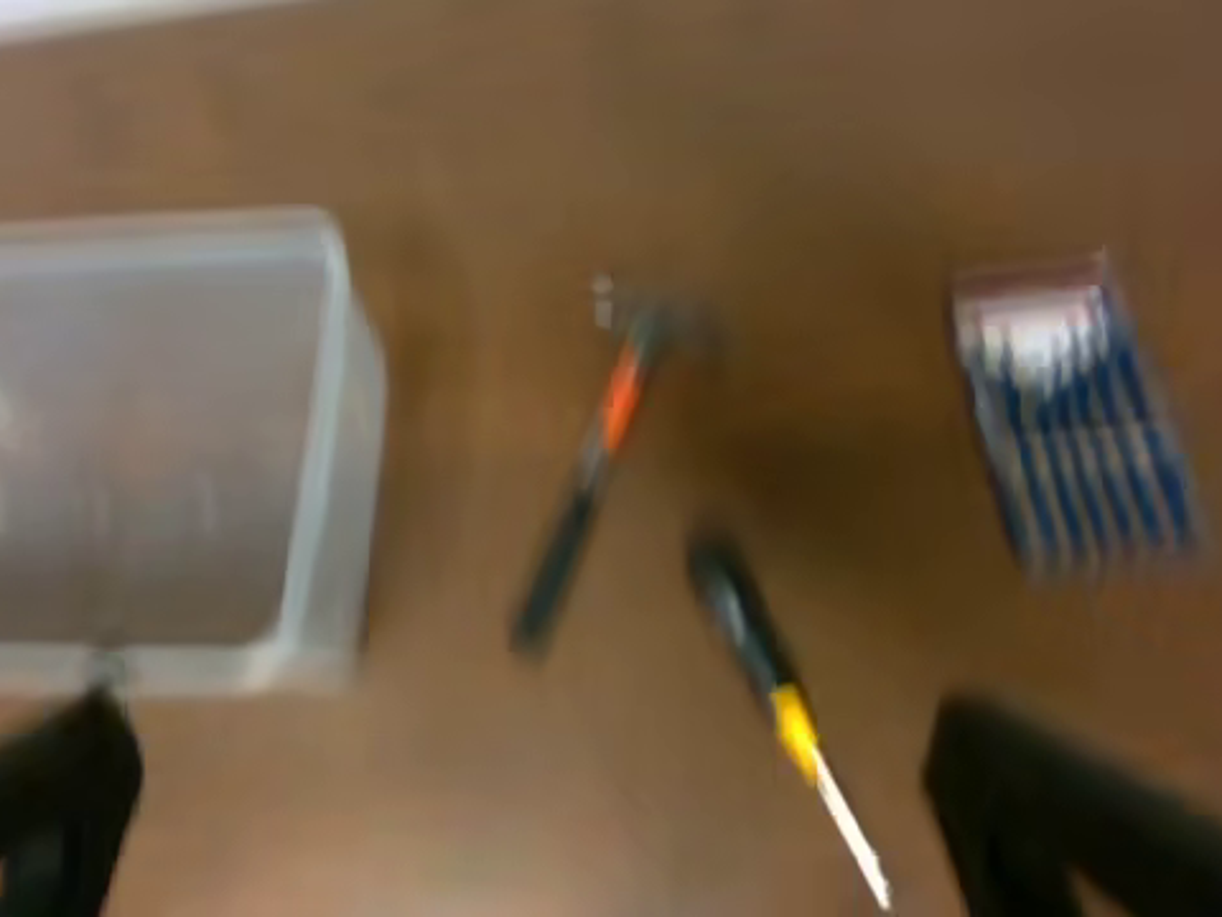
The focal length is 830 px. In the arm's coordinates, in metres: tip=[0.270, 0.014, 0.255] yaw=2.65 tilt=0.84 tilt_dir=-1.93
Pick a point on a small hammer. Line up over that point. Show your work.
Small hammer: at (653, 322)
Spot straight below the gripper: (624, 789)
Offset right in the image ≈ 0.024 m
Offset up in the image ≈ 0.215 m
Image right, in the arm's axes = (cos(yaw), sin(yaw)) = (cos(2.65), sin(2.65)) = (-0.882, 0.472)
Image up, in the arm's axes = (-sin(yaw), cos(yaw)) = (-0.472, -0.882)
Move = offset right × image right + offset up × image up = 0.024 × (-0.882, 0.472) + 0.215 × (-0.472, -0.882) = (-0.123, -0.178) m
Target = tip + move = (0.270, 0.014) + (-0.123, -0.178) = (0.147, -0.164) m
Length of the move = √((-0.123)² + (-0.178)²) = 0.216 m
Lined up to begin with (within 0.02 m)? 0.216 ≥ 0.02, so no
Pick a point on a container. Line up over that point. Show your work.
Container: at (92, 383)
Spot straight below the gripper: (624, 789)
Offset right in the image ≈ -0.276 m
Offset up in the image ≈ 0.203 m
Image right, in the arm's axes = (cos(yaw), sin(yaw)) = (cos(2.65), sin(2.65)) = (-0.882, 0.472)
Image up, in the arm's axes = (-sin(yaw), cos(yaw)) = (-0.472, -0.882)
Move = offset right × image right + offset up × image up = -0.276 × (-0.882, 0.472) + 0.203 × (-0.472, -0.882) = (0.148, -0.309) m
Target = tip + move = (0.270, 0.014) + (0.148, -0.309) = (0.418, -0.295) m
Length of the move = √(0.148² + (-0.309)²) = 0.343 m
Lined up to begin with (within 0.02 m)? 0.343 ≥ 0.02, so no
